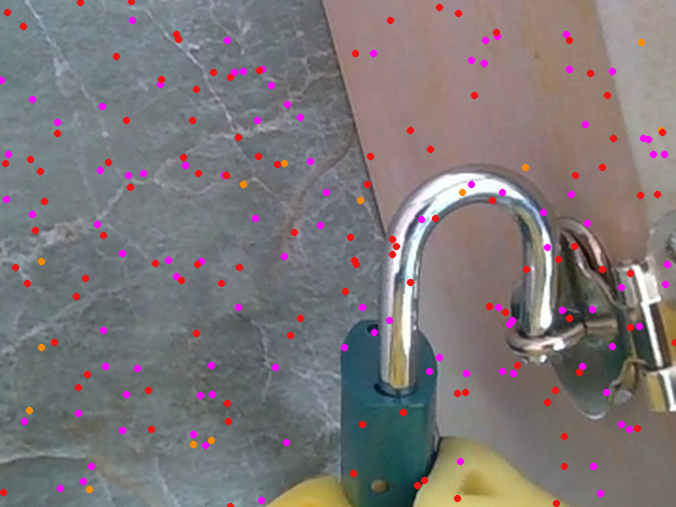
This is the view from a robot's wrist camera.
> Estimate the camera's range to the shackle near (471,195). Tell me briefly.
It's 3.0 inches away.
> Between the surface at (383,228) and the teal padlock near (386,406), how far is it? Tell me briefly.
Estimated: 2.5 inches.
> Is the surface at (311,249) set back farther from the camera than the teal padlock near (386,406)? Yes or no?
Yes.
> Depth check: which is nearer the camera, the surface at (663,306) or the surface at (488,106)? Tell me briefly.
The surface at (663,306) is nearer the lens.
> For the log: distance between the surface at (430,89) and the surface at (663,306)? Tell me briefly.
Best guess: 2.0 inches.
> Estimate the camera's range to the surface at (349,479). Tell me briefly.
The camera is 3.3 inches from the surface at (349,479).
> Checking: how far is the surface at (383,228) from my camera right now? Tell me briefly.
The depth is 5.4 inches.
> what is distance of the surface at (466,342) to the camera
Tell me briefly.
Around 4.5 inches.
